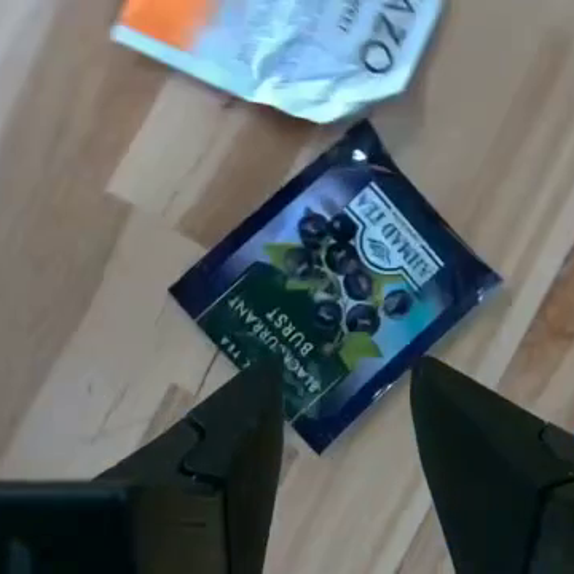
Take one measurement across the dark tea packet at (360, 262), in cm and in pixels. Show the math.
True size ≈ 6.2 cm
Edge pixels: (272, 345), (426, 201)
Apparent size = √((426 − 272)² + (345 − 201)²) = 211 px
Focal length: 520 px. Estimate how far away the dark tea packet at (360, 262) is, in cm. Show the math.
Depth = focal length × true size ÷ apparent size = 520 × 6.2 ÷ 211 = 15.3 cm
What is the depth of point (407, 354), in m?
0.153
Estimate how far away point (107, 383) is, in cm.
14.7
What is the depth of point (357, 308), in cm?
15.1
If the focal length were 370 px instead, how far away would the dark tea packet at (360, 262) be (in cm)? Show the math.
Depth = focal length × true size ÷ apparent size = 370 × 6.2 ÷ 211 = 10.9 cm
